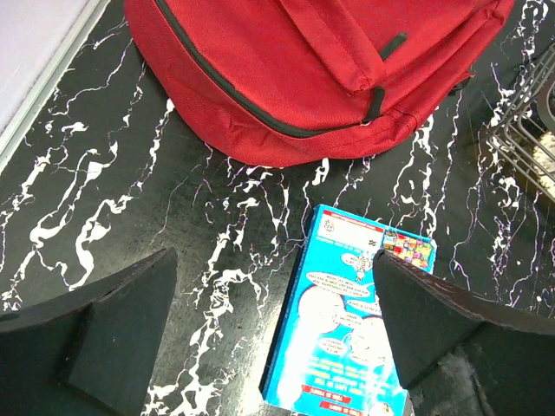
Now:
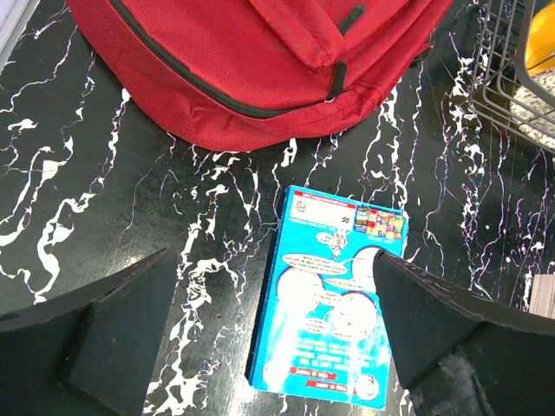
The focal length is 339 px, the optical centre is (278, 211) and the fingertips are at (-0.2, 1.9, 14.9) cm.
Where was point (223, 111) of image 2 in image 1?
[261, 127]
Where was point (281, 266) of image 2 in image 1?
[304, 283]
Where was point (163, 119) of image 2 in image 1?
[203, 130]
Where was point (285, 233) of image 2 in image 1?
[311, 251]
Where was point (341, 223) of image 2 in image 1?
[367, 245]
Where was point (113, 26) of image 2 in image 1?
[166, 41]
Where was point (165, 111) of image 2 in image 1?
[205, 123]
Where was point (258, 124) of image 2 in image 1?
[294, 142]
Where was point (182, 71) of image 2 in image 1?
[225, 86]
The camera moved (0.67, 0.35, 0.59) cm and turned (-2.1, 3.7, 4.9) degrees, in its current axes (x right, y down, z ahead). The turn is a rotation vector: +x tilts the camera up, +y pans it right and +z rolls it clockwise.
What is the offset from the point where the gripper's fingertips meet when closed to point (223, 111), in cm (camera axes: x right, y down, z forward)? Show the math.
Same point in image 1: (261, 127)
Lens distortion: small
With the camera's turn undone = (261, 127) rotated by (2.1, -3.7, -4.9) degrees = (231, 116)
Shift in x = 231 - 223 = 8 px, too small to triangulate
Estimated depth ~ 32.3 cm
Right of the camera = (x - centre x) * depth / focal length = (223 - 278) * 32.3 / 339 = -5.2 cm
Down from the camera = (y - centre y) * depth / focal length = (111 - 211) * 32.3 / 339 = -9.5 cm
Offset = (right, down, depth) - fingertips = (-5.2, -9.5, 32.3) - (-0.2, 1.9, 14.9) = (-5.0, -11.4, 17.4) cm
Between the fingers? no
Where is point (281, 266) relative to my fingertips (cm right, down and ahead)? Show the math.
Same point in image 1: (304, 283)
Lens distortion: small
With the camera's turn undone = (304, 283) rotated by (2.1, -3.7, -4.9) degrees = (287, 268)
Shift in x = 287 - 281 = 6 px, too small to triangulate
Estimated depth ~ 32.8 cm
Right of the camera = (x - centre x) * depth / focal length = (281 - 278) * 32.8 / 339 = 0.3 cm
Down from the camera = (y - centre y) * depth / focal length = (266 - 211) * 32.8 / 339 = 5.3 cm
Offset = (right, down, depth) - fingertips = (0.3, 5.3, 32.8) - (-0.2, 1.9, 14.9) = (0.5, 3.4, 17.9) cm
Between the fingers? no
